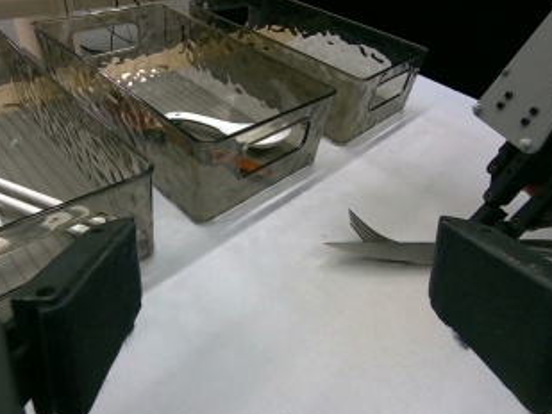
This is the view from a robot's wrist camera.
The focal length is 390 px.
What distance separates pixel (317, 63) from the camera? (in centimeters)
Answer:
39.2 centimeters.
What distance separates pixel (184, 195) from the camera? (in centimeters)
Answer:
29.4 centimeters.
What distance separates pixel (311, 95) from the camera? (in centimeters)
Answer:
35.9 centimeters.
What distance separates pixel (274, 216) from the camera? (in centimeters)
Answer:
32.3 centimeters.
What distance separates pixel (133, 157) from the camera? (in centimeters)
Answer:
23.8 centimeters.
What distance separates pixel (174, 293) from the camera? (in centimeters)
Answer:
25.3 centimeters.
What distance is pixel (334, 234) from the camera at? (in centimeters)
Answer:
32.0 centimeters.
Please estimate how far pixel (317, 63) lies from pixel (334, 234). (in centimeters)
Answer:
18.2 centimeters.
